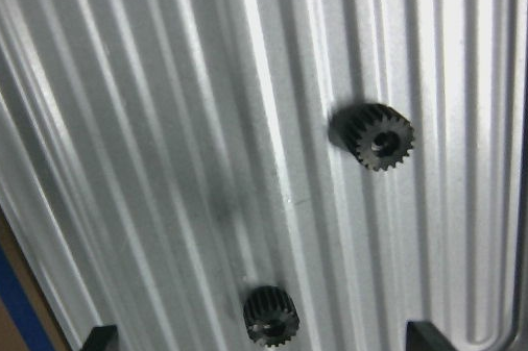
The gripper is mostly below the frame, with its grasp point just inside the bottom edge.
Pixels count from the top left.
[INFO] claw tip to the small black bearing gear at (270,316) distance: 0.03 meters
